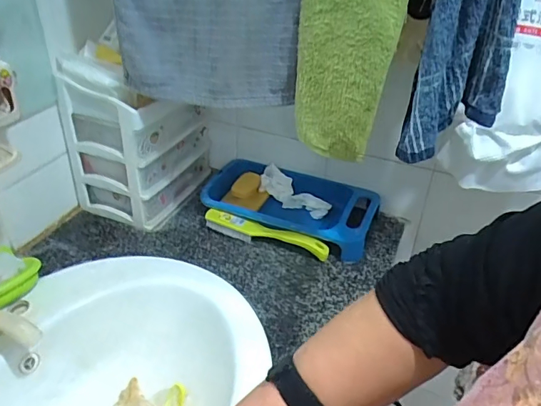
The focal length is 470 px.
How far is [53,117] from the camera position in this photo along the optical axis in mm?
828

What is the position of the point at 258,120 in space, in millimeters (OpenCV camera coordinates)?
(-25, -165, 940)

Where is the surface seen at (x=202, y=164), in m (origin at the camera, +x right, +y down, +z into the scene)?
(-0.147, -0.084, 1.014)

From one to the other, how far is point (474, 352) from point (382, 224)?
59.6 cm

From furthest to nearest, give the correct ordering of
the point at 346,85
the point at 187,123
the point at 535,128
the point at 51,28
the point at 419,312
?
the point at 187,123 → the point at 51,28 → the point at 535,128 → the point at 346,85 → the point at 419,312

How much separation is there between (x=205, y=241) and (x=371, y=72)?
0.446 m

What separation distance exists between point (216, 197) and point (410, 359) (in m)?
0.610

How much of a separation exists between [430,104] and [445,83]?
0.140 ft

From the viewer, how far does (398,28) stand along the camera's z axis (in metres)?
0.541

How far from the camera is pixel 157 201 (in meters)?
0.877

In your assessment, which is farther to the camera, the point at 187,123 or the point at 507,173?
the point at 187,123

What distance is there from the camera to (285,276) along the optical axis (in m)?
0.790

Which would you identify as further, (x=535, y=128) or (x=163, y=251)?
(x=163, y=251)

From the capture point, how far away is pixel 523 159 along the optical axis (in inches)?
26.70

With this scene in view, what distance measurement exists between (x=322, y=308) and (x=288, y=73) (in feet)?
1.172

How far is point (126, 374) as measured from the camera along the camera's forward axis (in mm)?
735

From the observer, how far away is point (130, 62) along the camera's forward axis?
0.695 metres

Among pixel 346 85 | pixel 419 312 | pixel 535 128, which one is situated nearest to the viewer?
pixel 419 312

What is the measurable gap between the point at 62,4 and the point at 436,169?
0.704m

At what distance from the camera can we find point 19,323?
58.9cm

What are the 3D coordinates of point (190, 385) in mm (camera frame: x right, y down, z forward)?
(-122, 280, 721)

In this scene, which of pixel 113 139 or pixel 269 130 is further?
pixel 269 130

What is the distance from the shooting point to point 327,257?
0.819 m
